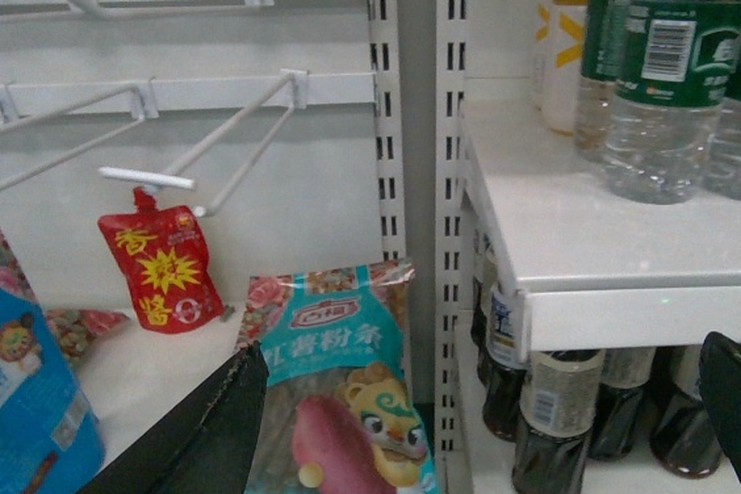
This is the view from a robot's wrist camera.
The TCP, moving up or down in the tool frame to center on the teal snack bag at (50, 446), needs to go 10.5 in down.
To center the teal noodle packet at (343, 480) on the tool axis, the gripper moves 2.9 in to the left and 10.6 in down.
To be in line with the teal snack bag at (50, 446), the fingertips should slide 11.9 in to the left.
